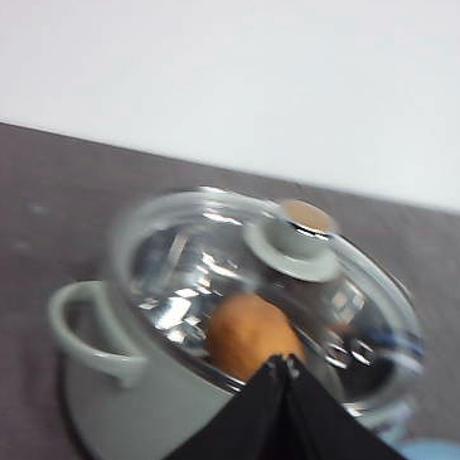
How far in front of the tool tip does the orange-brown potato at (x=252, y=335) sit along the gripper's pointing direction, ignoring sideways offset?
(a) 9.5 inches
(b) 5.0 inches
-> a
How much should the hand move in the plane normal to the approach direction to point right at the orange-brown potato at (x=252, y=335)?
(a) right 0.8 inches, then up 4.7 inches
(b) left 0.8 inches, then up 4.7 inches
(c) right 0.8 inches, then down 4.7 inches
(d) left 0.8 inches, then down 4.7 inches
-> d
